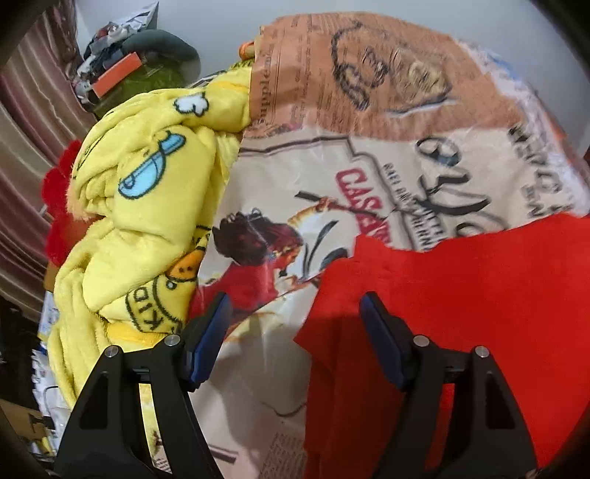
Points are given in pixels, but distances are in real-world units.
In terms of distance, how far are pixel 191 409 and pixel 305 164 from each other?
0.254 meters

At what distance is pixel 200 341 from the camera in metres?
0.073

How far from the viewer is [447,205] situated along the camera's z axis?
0.652 ft

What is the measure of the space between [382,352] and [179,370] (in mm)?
77

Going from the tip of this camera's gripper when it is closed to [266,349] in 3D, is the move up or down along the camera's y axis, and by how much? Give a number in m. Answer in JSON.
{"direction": "down", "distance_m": 0.050}

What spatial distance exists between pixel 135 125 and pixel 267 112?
168mm

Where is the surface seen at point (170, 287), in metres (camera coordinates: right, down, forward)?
(-0.093, 0.038, 0.148)

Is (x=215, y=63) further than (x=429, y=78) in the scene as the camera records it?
Yes

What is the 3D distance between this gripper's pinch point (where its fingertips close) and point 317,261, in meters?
0.070

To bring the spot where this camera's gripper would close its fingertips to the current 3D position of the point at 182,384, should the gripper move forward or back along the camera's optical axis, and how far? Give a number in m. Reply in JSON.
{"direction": "back", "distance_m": 0.075}

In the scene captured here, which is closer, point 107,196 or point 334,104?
point 107,196

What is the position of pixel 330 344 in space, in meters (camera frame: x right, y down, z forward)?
(0.020, 0.060, 0.115)

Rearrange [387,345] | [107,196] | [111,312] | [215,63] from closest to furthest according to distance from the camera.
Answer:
[387,345]
[111,312]
[107,196]
[215,63]

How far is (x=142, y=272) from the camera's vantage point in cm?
14.2

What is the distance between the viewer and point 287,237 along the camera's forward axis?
21.6 cm

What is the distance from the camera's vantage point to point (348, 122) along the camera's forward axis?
270mm

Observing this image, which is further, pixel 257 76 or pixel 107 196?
pixel 257 76

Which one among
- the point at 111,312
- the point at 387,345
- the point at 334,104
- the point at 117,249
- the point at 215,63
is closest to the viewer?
the point at 387,345

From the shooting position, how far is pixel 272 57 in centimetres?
22.4

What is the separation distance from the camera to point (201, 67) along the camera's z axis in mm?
1007

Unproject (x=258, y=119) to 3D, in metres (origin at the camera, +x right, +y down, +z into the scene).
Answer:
(-0.047, -0.154, 0.266)

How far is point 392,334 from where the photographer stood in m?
0.076

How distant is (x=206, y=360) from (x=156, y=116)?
9.28 inches

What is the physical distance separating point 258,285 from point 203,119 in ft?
0.575

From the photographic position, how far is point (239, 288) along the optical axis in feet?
0.618

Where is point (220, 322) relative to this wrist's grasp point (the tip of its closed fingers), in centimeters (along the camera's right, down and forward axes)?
(-3.3, 0.4, -3.7)

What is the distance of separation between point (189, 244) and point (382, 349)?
0.500 ft
